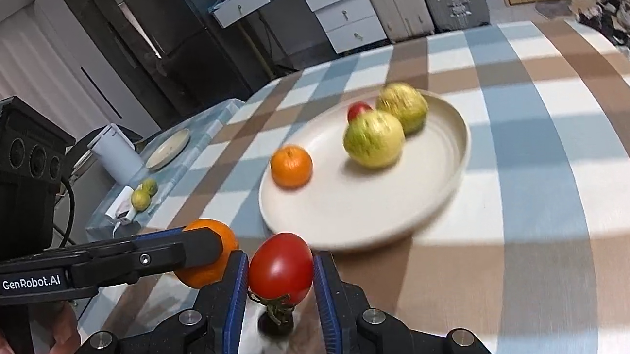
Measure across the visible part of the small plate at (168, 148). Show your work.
True size ≈ 19.0 cm
Edge pixels: (148, 169), (189, 131)
Size in pixels = √((189 - 148)² + (169 - 131)²) = 56 px
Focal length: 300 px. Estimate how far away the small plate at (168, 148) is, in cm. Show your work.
Depth = focal length · true size / size in pixels = 300 · 19.0 / 56 = 101.8 cm
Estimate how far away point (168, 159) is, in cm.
92.9
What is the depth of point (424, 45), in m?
0.404
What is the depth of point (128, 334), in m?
0.274
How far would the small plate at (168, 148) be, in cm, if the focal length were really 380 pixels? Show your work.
Depth = focal length · true size / size in pixels = 380 · 19.0 / 56 = 128.9 cm
